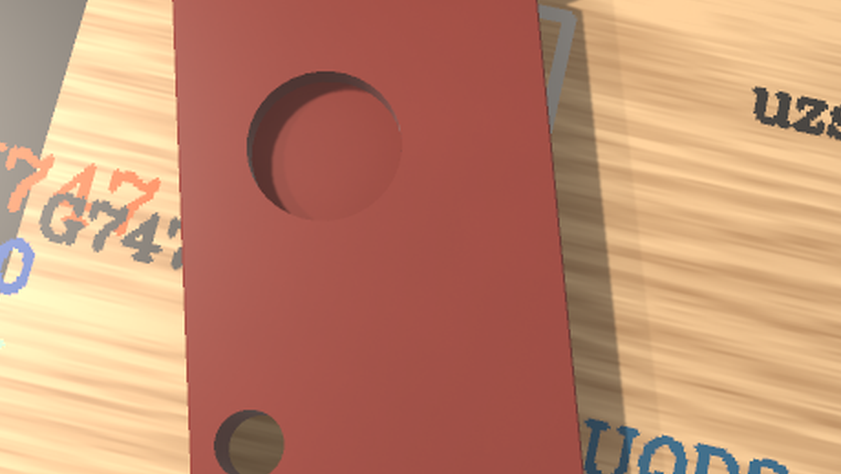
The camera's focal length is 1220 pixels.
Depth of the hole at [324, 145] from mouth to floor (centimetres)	0.8 cm
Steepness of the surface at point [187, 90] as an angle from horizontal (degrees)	1 deg
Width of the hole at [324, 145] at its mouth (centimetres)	3.8 cm
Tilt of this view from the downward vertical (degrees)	12 deg
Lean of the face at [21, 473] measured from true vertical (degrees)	90 deg
